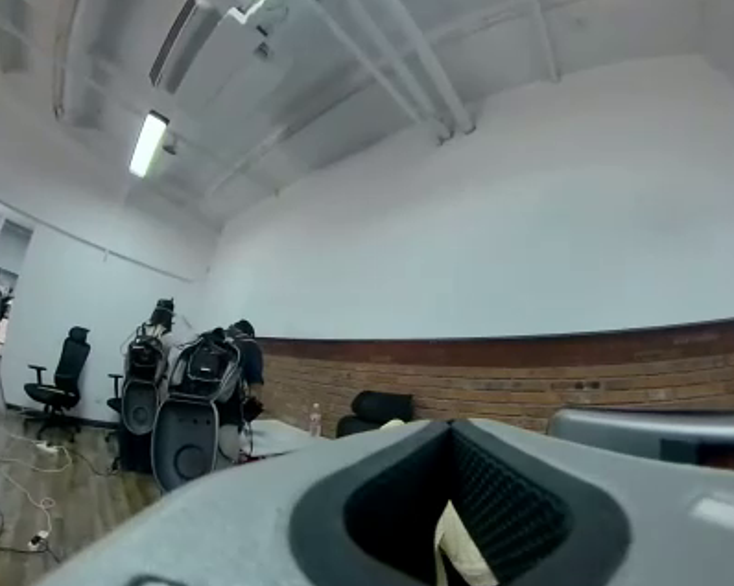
[request] Find the distance between the spot at x=299, y=207 and the camera.
[reply] 2.82 metres
[request] Which of these two is further from the camera: the spot at x=268, y=376, the spot at x=594, y=371?
[reply] the spot at x=268, y=376
[request] how far apart the spot at x=434, y=137 and the spot at x=447, y=159
[reply] 0.23 metres
[request] Estimate depth: the spot at x=500, y=233.
[reply] 1.29 metres
[request] Does the camera see the spot at x=620, y=164 at a greater distance than the spot at x=447, y=159? True or false?
[reply] false
[request] Range to the spot at x=434, y=137?
[reply] 1.76 metres
[request] What's the straight distance from the spot at x=620, y=164 over to the spot at x=268, y=376?
[reply] 3.11 metres
[request] I'm wondering how far the spot at x=299, y=207 is from the spot at x=594, y=371.
[reply] 2.80 metres
